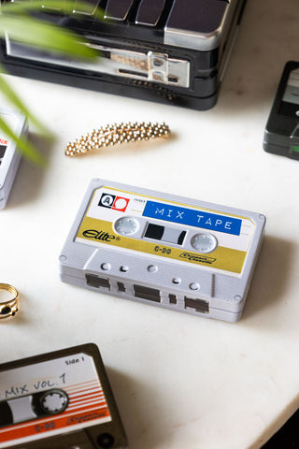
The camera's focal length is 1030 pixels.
- How much more distant from the viewpoint is pixel (264, 59) than the blue label strip seen at (192, 217)?
A. 17.7cm
B. 9.4cm
- B
- How far into the scene is the white cassette label seen at (166, 229), counting from the camera?
A. 33.3cm
B. 55.6cm
- B
- How long would a straight line from the cassette tape spool hole seen at (54, 401) to the white cassette label seen at (166, 229) be?
A. 24.5cm
B. 2.5cm
C. 5.3cm
D. 11.4cm
- D
- Say the depth of pixel (101, 367).
A. 176.6cm
B. 51.2cm
C. 95.1cm
D. 27.6cm
- B
- ok so the cassette tape spool hole seen at (54, 401) and the gold hair clip, which one is further away from the camera in this shot
A. the cassette tape spool hole
B. the gold hair clip
- B
- Say the depth of pixel (192, 312).
A. 54.2cm
B. 26.5cm
C. 12.9cm
- A
